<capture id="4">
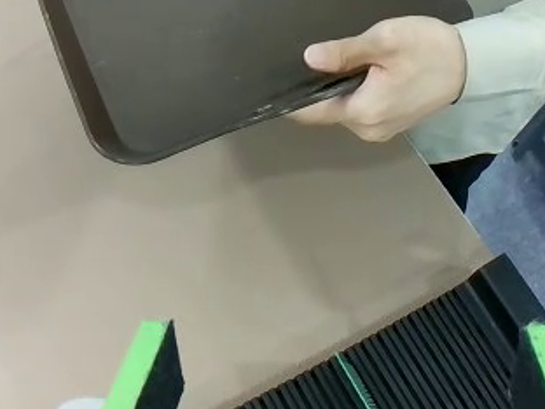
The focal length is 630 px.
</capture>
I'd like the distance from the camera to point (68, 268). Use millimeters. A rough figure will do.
561 millimetres
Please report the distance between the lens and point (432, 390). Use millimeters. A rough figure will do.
494 millimetres
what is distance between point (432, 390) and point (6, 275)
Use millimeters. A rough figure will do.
399 millimetres
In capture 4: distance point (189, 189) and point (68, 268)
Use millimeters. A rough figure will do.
137 millimetres
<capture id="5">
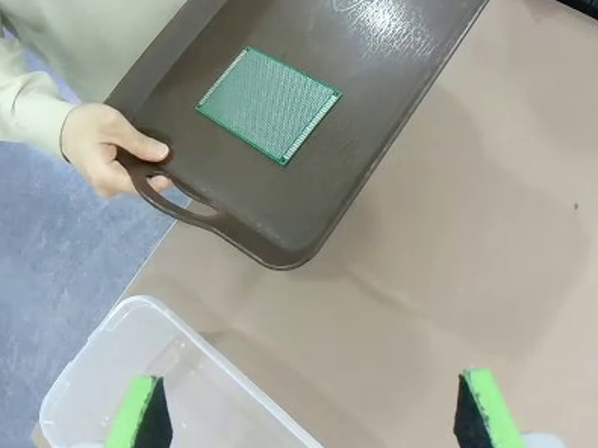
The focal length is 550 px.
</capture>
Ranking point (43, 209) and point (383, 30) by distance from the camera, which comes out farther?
Point (43, 209)
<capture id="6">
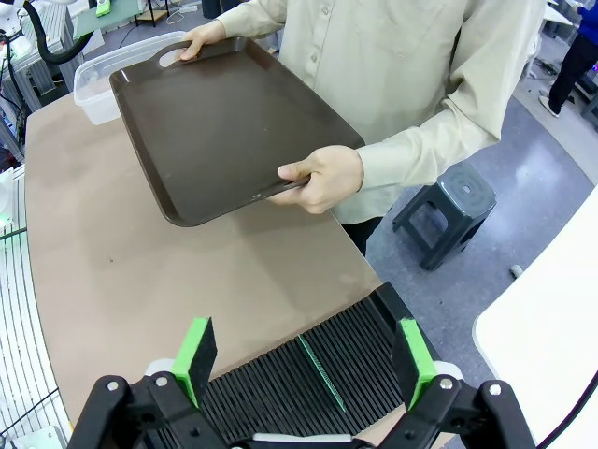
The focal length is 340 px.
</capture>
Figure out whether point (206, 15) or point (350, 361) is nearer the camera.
Point (350, 361)
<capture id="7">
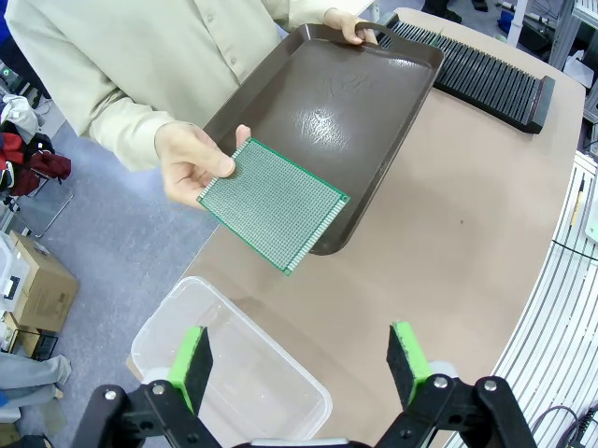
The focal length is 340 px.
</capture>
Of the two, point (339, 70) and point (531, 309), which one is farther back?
Point (531, 309)
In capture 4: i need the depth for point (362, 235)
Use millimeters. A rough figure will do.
572 millimetres
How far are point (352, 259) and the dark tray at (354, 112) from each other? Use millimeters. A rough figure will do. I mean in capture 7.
258 millimetres
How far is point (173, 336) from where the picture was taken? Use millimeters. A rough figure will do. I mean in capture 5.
629 millimetres
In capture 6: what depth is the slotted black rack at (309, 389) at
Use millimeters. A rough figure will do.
463 millimetres
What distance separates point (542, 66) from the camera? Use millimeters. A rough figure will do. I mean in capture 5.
635 millimetres
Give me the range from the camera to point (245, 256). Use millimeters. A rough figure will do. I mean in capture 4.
564 millimetres
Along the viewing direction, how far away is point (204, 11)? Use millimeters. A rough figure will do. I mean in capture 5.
548 millimetres
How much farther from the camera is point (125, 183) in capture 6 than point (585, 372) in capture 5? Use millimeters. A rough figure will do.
123 millimetres
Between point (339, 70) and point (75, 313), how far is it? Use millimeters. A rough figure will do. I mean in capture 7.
1944 millimetres
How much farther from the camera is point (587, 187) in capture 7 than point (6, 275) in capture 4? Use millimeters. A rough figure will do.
96 millimetres
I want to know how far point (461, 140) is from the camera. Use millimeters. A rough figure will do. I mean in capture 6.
439 millimetres
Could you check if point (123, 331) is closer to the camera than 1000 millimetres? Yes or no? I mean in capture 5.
Yes
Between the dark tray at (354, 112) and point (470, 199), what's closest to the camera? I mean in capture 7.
The dark tray at (354, 112)
